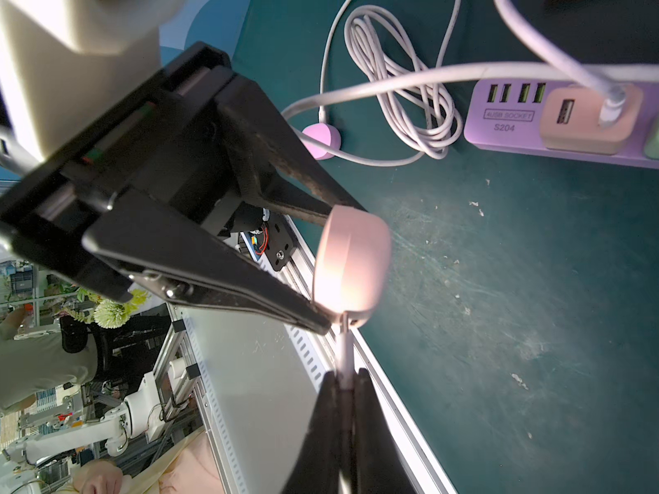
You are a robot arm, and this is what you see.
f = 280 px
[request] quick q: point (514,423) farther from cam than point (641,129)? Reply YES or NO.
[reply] YES.
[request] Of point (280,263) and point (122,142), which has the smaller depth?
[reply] point (122,142)
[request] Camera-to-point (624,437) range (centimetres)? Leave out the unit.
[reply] 19.8
